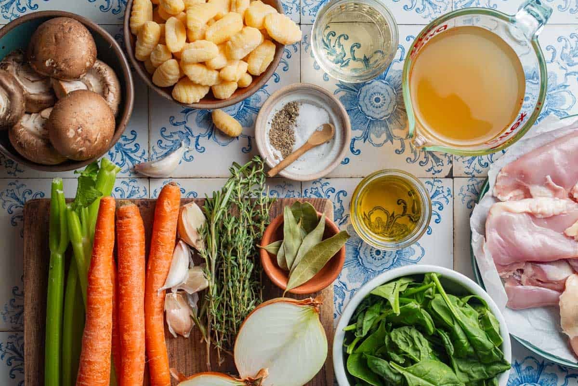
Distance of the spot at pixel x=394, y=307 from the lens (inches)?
approx. 23.8 inches

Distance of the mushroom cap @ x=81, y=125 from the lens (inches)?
approx. 23.6 inches

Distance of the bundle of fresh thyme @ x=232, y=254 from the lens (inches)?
approx. 26.1 inches

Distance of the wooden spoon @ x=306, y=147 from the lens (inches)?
approx. 27.2 inches

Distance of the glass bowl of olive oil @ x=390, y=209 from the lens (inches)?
approx. 27.6 inches

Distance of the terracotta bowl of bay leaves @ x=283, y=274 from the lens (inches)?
approx. 26.1 inches

